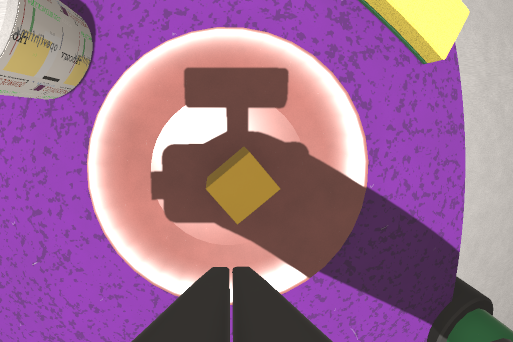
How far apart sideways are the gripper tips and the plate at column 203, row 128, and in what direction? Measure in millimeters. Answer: left 19 millimeters
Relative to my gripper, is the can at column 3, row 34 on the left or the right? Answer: left
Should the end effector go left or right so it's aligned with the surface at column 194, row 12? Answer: left
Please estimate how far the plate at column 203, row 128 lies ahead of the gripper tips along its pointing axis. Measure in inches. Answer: about 5.2 inches
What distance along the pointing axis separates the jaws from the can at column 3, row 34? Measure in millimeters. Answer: about 26 millimeters
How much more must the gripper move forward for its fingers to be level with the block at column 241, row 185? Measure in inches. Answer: about 3.6 inches
